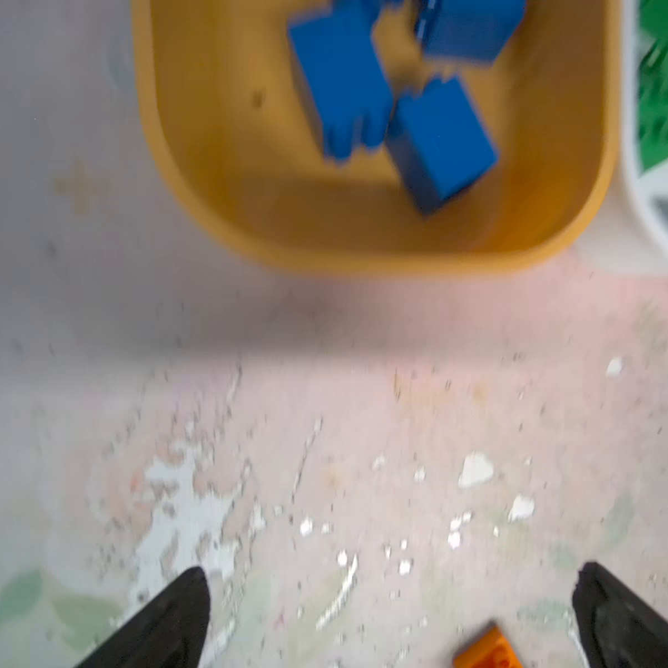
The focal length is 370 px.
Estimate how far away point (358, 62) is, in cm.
15.2
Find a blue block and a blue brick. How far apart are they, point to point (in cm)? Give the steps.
Blue block: at (443, 151), depth ≈ 16.0 cm
Blue brick: at (461, 29), depth ≈ 17.2 cm
Offset across the image ≈ 5.9 cm
Depth offset = 17.2 − 16.0 = 1.2 cm
Straight-line distance = √(offset across the image² + depth offset²) = √(5.9² + 1.2²) = 6.0 cm
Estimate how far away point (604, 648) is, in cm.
7.9
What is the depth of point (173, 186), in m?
0.117
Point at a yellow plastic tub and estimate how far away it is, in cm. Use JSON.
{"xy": [305, 214], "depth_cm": 18.3}
